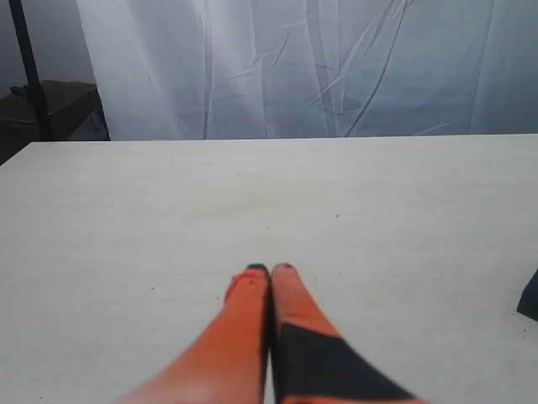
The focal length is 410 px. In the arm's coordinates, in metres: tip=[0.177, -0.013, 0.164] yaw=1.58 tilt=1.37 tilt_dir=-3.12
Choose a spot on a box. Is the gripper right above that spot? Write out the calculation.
Box: pixel (530, 295)
Where the gripper would land: below the image
Offset right in the image ~ 0.215 m
Offset up in the image ~ 0.164 m
Image right, in the arm's axes = (cos(yaw), sin(yaw)) = (cos(1.58), sin(1.58)) = (-0.009, 1.000)
Image up, in the arm's axes = (-sin(yaw), cos(yaw)) = (-1.000, -0.009)
Move = offset right * image right + offset up * image up = 0.215 * (-0.009, 1.000) + 0.164 * (-1.000, -0.009) = (-0.166, 0.214) m
Goal = tip + move = (0.177, -0.013) + (-0.166, 0.214) = (0.011, 0.201) m
Length of the move = sqrt((-0.166)**2 + 0.214**2) = 0.271 m
Lined up (within 0.02 m)? 0.271 >= 0.02, so no
